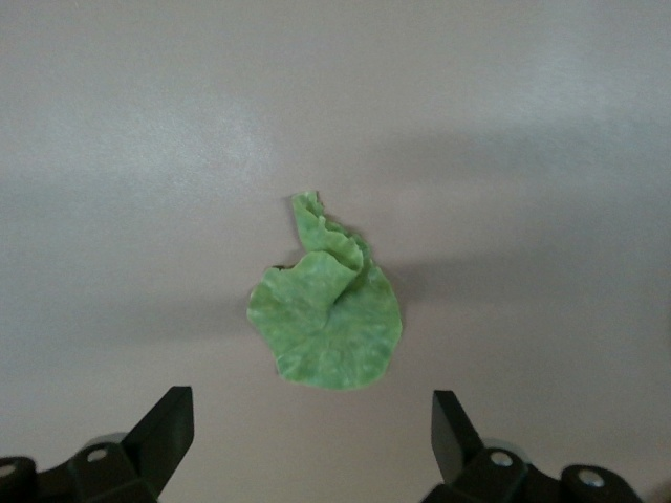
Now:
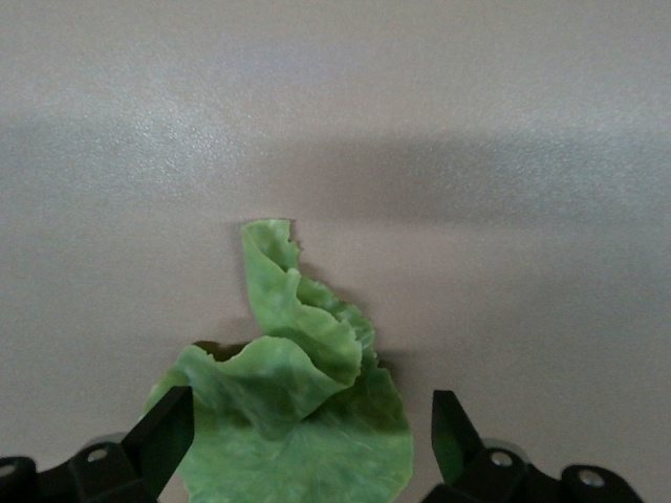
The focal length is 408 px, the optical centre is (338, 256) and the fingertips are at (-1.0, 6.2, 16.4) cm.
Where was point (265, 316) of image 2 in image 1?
[309, 244]
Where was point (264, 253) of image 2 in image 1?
[305, 208]
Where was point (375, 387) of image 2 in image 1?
[373, 277]
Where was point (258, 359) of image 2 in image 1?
[308, 265]
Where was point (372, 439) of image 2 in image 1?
[375, 308]
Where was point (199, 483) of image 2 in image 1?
[282, 348]
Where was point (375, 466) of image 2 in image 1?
[380, 328]
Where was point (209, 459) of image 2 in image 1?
[286, 330]
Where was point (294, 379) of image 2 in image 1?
[329, 272]
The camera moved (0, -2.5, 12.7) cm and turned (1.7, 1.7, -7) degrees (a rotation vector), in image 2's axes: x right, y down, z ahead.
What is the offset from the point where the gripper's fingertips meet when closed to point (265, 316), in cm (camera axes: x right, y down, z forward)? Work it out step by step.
Same point in image 1: (309, 244)
Lens distortion: small
With the camera's turn undone = (309, 244) rotated by (-1.7, -1.7, 7) degrees = (298, 252)
Parallax in y = 252 - 316 = -64 px
Pixels from centre = 252 - 256 = -4 px
Depth = (focal length * move down - pixels from centre * move ahead) / parallax = (408 * (-2.5) - (-4) * 12.7) / (-64) = (-1020 - (-50.8)) / (-64) = -969.2 / (-64) = 15.1 cm
Right of the camera = (x - centre x) * depth / focal length = (265 - 338) * 15.1 / 408 = -2.7 cm
Down from the camera = (y - centre y) * depth / focal length = (316 - 256) * 15.1 / 408 = 2.2 cm
From the fingertips = (right, down, depth) - fingertips = (-2.7, 2.2, 15.1) - (-1.0, 6.2, 16.4) = (-1.7, -4.0, -1.3) cm
Between the fingers? no
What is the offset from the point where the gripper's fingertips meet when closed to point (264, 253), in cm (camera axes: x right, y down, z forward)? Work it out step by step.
Same point in image 1: (305, 208)
Lens distortion: small
With the camera's turn undone = (305, 208) rotated by (-1.7, -1.7, 7) degrees = (298, 216)
Parallax in y = 216 - 253 = -37 px
Pixels from centre = 216 - 256 = -40 px
Depth = (focal length * move down - pixels from centre * move ahead) / parallax = (408 * (-2.5) - (-40) * 12.7) / (-37) = (-1020 - (-508)) / (-37) = -512 / (-37) = 13.8 cm
Right of the camera = (x - centre x) * depth / focal length = (264 - 338) * 13.8 / 408 = -2.5 cm
Down from the camera = (y - centre y) * depth / focal length = (253 - 256) * 13.8 / 408 = -0.1 cm
From the fingertips = (right, down, depth) - fingertips = (-2.5, -0.1, 13.8) - (-1.0, 6.2, 16.4) = (-1.5, -6.3, -2.6) cm
Between the fingers? no
